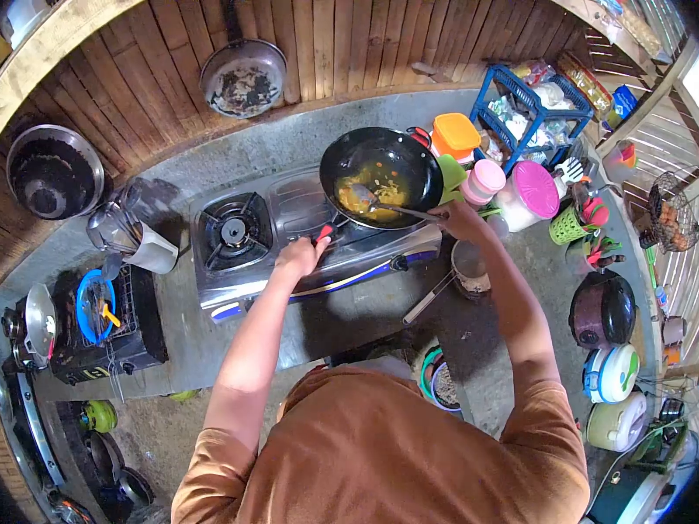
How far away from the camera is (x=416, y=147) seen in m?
0.693

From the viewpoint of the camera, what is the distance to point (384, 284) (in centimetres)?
79.6

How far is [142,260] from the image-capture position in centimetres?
60.7

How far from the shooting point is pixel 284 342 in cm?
75.0

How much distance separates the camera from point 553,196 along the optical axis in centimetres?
71.5

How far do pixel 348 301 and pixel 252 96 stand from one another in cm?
60.3

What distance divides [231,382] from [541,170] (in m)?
1.062

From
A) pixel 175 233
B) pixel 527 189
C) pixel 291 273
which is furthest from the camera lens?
pixel 175 233

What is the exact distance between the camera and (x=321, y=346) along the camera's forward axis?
0.764 meters

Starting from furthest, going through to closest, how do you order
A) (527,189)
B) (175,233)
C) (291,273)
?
(175,233)
(527,189)
(291,273)

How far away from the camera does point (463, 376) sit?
770mm

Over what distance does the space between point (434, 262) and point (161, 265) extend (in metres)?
0.866

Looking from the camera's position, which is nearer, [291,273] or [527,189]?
[291,273]

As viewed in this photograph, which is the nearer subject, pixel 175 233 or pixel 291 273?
pixel 291 273

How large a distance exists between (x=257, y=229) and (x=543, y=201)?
0.908m

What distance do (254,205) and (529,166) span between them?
2.999 ft

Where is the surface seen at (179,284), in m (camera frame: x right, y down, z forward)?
(-0.569, 0.081, 0.771)

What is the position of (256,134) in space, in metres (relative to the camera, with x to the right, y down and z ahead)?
(-0.257, -0.351, 0.650)

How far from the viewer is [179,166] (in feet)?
2.049

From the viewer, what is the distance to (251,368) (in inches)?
13.55

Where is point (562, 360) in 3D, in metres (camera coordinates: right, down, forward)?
(0.861, 0.406, 0.772)

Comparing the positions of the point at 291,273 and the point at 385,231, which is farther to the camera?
the point at 385,231

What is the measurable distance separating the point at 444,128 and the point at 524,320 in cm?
67.6
